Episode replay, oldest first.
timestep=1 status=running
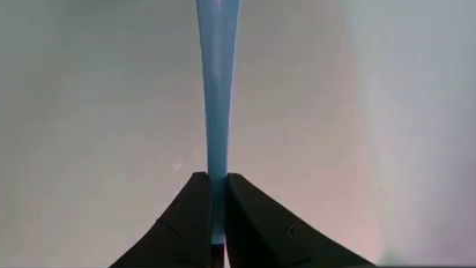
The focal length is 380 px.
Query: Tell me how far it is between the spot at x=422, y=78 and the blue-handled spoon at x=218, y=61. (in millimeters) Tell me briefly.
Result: Roughly 118 millimetres.
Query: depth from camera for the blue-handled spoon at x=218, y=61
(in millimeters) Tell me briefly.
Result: That's 108 millimetres.
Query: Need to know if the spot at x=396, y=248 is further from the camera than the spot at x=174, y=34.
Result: Yes
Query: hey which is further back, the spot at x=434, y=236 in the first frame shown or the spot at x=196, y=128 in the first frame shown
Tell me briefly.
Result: The more distant is the spot at x=434, y=236 in the first frame shown.
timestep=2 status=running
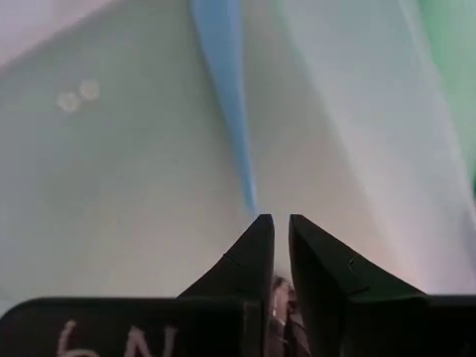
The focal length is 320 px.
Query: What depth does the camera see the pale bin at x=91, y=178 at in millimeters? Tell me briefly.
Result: 142 millimetres or so.
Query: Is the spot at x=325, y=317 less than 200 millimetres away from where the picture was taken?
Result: Yes
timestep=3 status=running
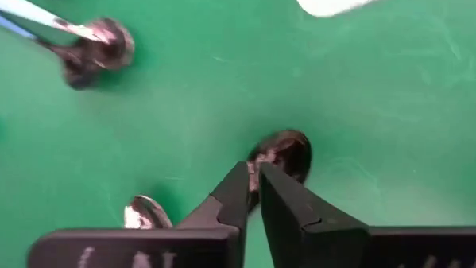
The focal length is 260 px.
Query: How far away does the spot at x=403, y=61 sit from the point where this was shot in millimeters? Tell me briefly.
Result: Roughly 167 millimetres from the viewpoint.
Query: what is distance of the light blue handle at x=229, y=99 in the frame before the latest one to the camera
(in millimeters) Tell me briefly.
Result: It's 146 millimetres away.
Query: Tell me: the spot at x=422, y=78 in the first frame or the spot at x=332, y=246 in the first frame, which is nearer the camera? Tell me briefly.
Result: It's the spot at x=332, y=246 in the first frame.
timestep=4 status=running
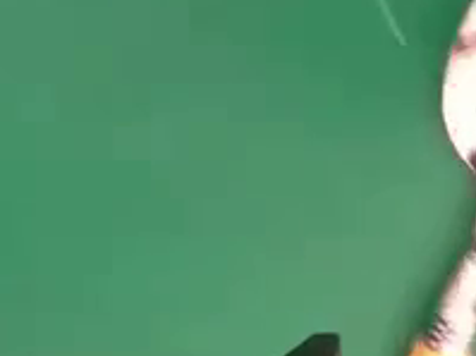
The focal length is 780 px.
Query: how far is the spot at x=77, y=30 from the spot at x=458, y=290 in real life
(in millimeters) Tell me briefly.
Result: Around 97 millimetres.
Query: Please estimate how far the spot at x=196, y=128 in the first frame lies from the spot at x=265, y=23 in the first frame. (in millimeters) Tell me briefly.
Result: Somewhere around 48 millimetres.
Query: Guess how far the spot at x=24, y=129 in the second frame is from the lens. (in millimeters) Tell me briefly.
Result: Looks like 131 millimetres.
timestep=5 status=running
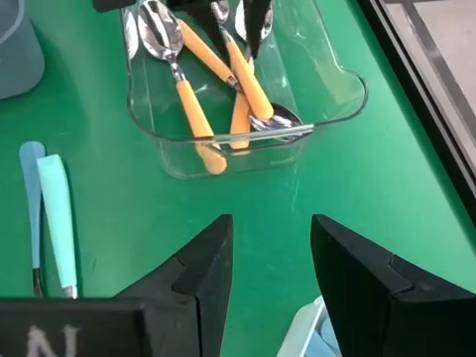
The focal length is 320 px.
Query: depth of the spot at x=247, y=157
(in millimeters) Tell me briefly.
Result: I'd estimate 316 millimetres.
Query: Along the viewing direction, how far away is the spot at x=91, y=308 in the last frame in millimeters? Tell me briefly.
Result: About 34 millimetres from the camera.
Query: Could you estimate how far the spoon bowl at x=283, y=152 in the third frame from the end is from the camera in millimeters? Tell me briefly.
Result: The depth is 170 millimetres.
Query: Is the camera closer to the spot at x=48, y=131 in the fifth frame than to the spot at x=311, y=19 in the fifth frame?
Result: Yes
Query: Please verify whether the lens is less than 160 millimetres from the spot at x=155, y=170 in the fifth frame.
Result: No
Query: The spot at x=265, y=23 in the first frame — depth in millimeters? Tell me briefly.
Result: It's about 144 millimetres away.
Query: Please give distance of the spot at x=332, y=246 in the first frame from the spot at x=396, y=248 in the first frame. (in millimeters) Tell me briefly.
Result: Around 175 millimetres, point to point.
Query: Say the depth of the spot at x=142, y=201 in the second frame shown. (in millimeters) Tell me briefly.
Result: Its depth is about 149 millimetres.
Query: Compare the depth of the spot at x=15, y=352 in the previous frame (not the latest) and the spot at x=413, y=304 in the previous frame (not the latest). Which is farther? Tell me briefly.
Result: I'd go with the spot at x=15, y=352 in the previous frame (not the latest).
